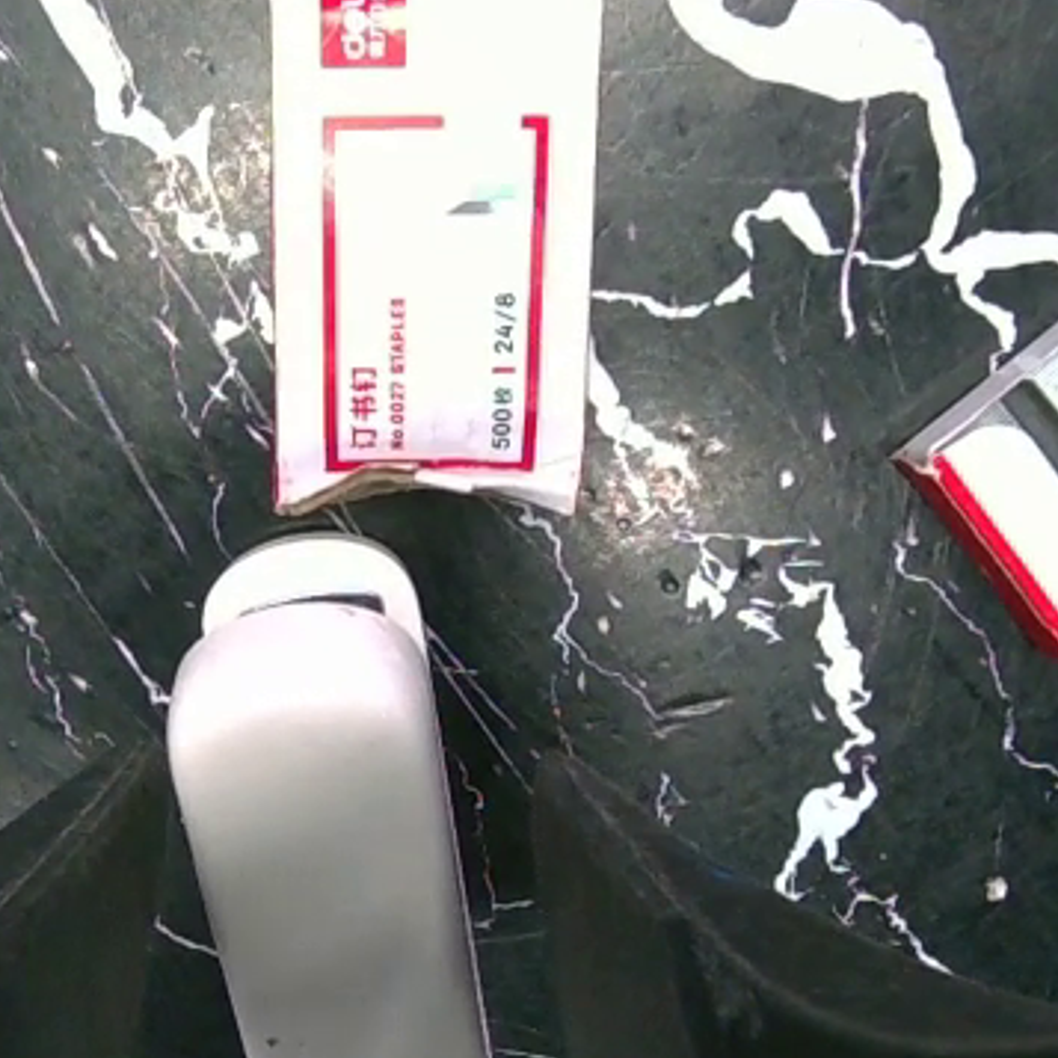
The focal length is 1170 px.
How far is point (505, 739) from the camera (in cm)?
17.1
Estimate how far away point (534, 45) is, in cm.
13.4
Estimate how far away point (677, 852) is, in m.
0.11
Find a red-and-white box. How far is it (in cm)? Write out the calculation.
Position in the image: (437, 108)
Endpoints: (277, 217), (591, 217)
Span in pixels = 591 - 277 = 314 px
Actual span ~ 3.8 cm
Distance from the camera = focal length * actual span / span in pixels = 1170 * 3.8 / 314 = 14.2 cm
